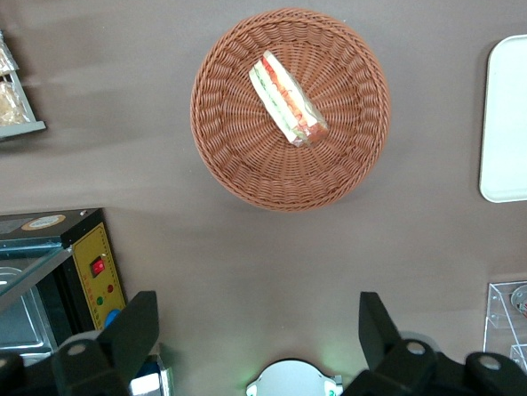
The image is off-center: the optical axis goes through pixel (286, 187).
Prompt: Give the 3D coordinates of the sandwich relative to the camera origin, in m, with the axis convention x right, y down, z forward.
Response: (0.000, -0.116, 0.455)

